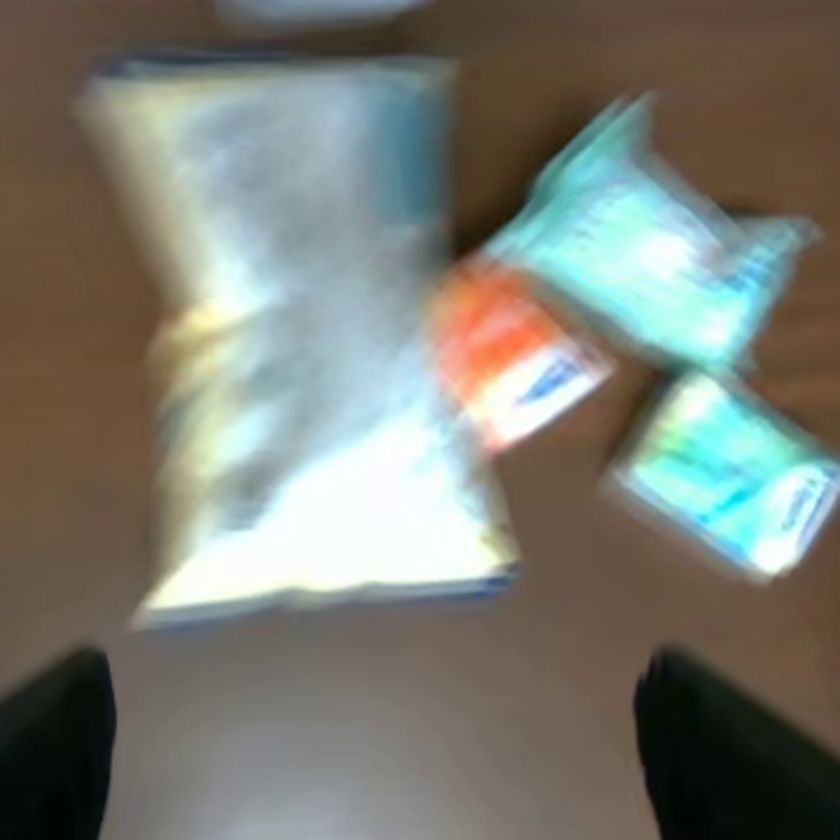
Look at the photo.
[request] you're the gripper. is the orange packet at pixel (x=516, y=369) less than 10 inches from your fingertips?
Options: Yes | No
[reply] Yes
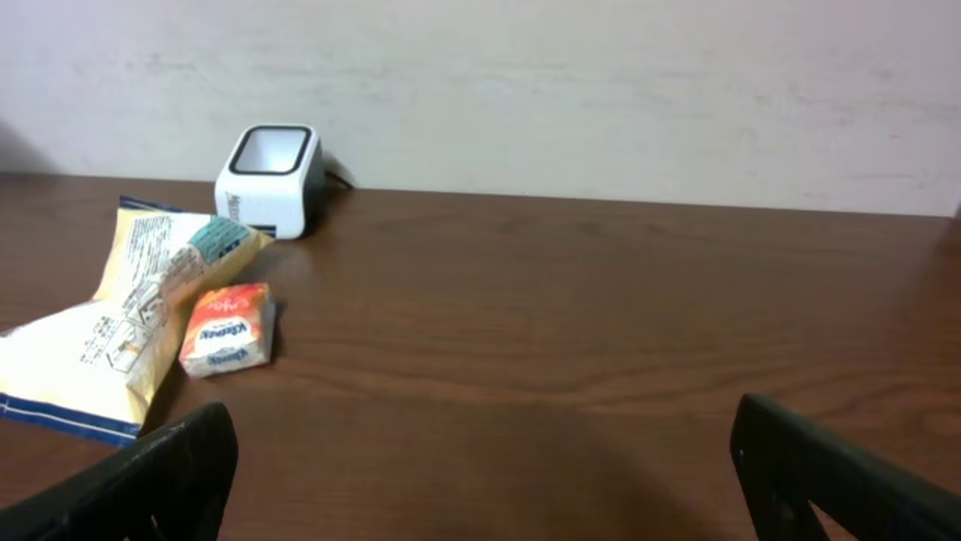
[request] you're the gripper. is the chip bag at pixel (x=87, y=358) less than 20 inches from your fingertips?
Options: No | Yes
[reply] Yes
